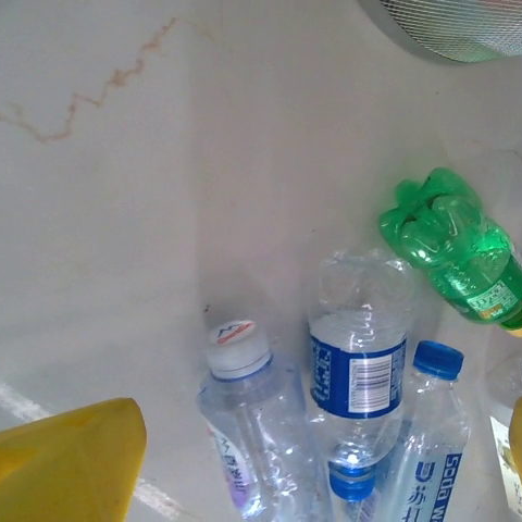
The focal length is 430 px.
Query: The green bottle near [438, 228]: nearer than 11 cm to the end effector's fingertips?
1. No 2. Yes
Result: 1
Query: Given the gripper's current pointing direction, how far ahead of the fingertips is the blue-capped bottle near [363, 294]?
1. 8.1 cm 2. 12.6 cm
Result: 2
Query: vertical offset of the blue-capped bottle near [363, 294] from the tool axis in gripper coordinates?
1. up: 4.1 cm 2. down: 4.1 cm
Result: 2
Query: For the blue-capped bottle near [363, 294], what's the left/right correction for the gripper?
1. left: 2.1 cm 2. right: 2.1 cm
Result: 2
